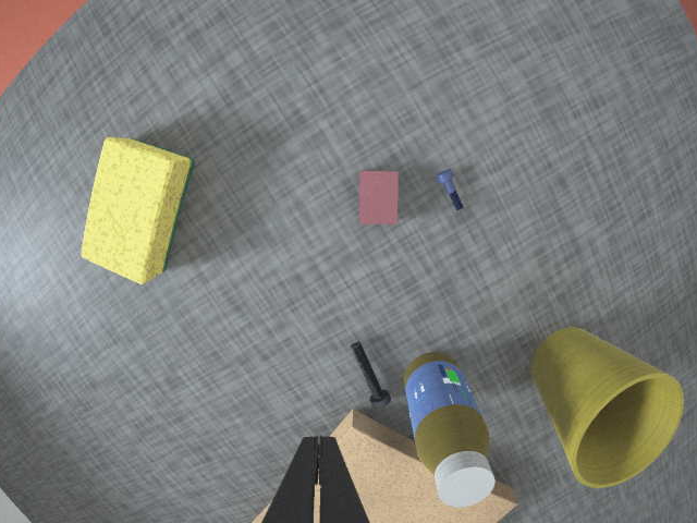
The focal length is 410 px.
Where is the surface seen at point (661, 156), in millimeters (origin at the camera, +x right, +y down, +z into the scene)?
(248, -83, 250)

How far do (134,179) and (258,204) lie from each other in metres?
0.09

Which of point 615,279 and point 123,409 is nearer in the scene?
point 615,279

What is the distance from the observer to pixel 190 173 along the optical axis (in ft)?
0.85

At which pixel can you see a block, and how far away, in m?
[378,197], 0.251 m

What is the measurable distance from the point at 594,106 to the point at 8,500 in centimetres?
81.2

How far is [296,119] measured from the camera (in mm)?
255

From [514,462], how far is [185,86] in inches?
15.93

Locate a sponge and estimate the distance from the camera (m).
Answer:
[135, 207], 0.233 m

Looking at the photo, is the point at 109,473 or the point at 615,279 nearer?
the point at 615,279

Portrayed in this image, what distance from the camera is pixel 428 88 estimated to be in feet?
0.81

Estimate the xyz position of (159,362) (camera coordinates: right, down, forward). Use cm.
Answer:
(-15.3, 8.2, 30.0)

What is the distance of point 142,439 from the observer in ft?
1.05

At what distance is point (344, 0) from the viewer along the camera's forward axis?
0.770ft

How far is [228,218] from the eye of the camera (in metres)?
0.27

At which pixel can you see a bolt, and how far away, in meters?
(370, 378), 0.285 meters

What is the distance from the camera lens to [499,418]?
30.4cm

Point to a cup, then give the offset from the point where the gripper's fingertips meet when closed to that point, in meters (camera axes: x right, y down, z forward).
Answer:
(586,386), offset (0.154, -0.003, 0.044)

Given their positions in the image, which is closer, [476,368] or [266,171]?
[266,171]

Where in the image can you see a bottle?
(449, 429)

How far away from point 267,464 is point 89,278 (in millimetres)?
217

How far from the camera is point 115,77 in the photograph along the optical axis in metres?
0.25
